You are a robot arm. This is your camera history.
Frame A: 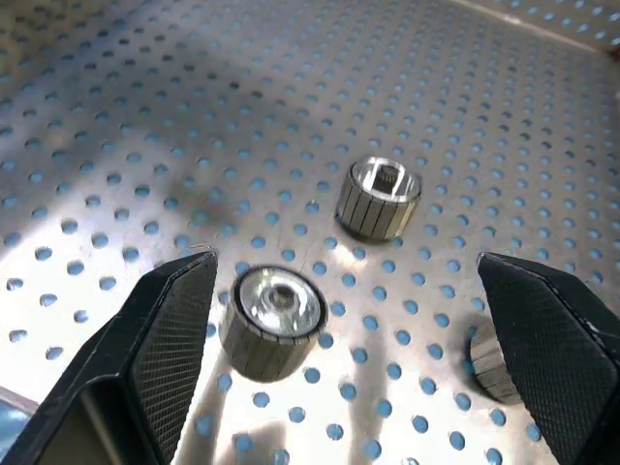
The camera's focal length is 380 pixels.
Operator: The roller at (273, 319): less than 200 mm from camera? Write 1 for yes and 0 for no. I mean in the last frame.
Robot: 1
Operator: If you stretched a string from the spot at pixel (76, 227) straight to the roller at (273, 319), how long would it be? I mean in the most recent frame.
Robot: 96 mm.
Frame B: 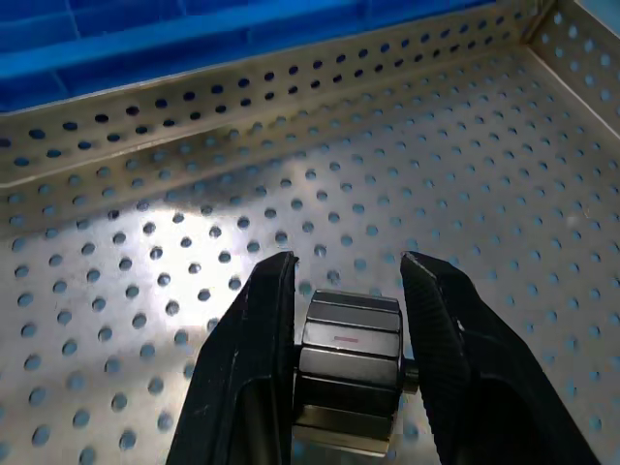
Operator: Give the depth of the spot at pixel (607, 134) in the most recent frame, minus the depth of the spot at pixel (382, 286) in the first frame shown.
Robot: 71 mm.
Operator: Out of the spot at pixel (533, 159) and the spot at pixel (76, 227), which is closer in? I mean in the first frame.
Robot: The spot at pixel (76, 227).
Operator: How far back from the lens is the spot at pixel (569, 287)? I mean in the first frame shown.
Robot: 74 mm.
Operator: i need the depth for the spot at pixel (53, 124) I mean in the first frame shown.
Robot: 189 mm.
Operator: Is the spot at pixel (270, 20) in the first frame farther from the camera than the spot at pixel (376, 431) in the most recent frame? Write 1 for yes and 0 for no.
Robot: 1
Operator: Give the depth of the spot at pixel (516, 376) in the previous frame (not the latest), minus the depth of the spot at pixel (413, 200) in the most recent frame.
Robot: -128 mm.
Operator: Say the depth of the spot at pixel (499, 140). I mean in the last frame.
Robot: 236 mm.
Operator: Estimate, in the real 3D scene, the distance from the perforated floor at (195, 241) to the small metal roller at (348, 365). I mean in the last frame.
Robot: 127 mm.
